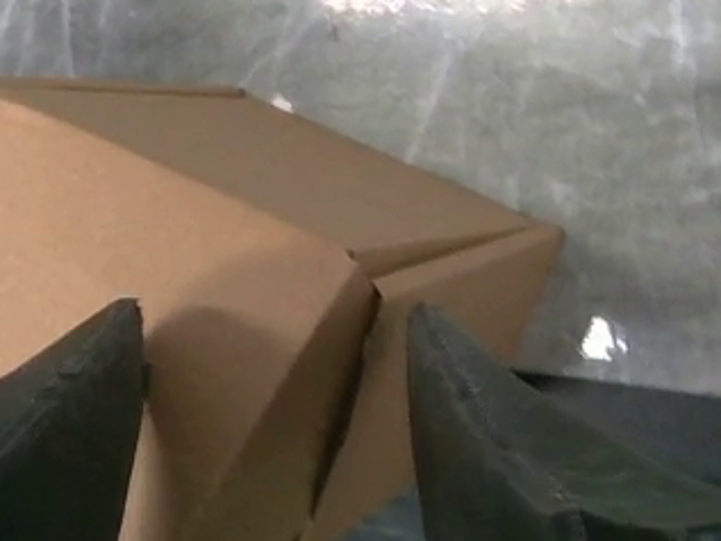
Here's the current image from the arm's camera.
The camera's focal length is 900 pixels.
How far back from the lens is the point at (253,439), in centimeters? approx. 14.4 cm
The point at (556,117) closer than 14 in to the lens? yes
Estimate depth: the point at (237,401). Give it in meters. approx. 0.144 m
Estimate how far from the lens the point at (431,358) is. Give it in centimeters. approx. 12.3 cm
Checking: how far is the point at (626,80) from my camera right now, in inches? approx. 8.8 in
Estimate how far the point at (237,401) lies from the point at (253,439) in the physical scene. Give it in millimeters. approx. 7 mm
